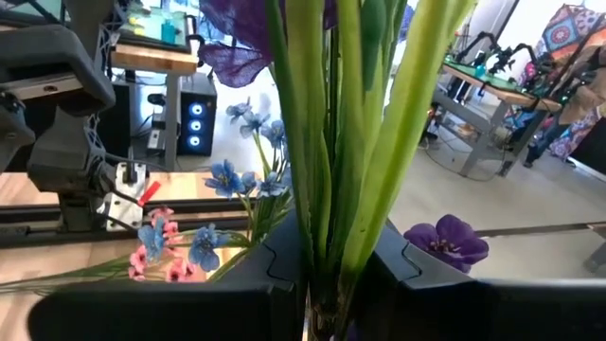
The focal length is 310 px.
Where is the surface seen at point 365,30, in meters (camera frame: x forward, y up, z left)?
(0.065, 0.029, -0.014)

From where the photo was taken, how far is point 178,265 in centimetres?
43.6

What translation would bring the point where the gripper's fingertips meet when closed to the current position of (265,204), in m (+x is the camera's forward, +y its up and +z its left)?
(0.158, -0.013, 0.041)

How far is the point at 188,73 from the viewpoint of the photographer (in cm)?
136.9

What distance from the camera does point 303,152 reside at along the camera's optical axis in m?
0.072

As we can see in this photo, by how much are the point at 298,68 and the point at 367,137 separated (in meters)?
0.022

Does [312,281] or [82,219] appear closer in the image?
[312,281]

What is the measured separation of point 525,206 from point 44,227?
3.338 m

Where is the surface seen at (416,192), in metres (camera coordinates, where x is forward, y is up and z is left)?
(2.500, -0.208, -0.937)

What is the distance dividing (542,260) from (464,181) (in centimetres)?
91.8

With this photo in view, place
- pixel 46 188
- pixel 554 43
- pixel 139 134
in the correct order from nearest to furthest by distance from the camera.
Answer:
1. pixel 46 188
2. pixel 139 134
3. pixel 554 43

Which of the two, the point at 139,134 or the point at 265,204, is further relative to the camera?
the point at 139,134

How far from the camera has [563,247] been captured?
7.707ft

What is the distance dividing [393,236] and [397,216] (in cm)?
220.2

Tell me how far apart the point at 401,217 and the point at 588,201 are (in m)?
2.467

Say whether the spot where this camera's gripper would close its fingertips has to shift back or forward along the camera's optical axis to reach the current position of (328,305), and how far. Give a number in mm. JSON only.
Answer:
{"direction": "back", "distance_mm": 31}

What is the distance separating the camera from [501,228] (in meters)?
2.342

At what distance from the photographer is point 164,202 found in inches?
22.03

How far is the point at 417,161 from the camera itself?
3023 mm

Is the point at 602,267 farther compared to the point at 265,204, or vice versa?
the point at 602,267

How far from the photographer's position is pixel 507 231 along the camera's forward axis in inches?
92.54

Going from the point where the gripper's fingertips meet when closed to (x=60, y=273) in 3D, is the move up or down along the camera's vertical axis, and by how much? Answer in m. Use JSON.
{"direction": "down", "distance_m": 0.129}

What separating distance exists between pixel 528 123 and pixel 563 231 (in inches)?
41.35

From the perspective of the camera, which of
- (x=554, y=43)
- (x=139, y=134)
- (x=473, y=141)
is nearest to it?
(x=139, y=134)

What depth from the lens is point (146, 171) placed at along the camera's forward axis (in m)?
0.621

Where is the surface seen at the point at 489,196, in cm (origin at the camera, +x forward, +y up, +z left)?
(273.3, -26.3, -168.4)

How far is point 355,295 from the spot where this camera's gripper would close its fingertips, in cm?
3.5
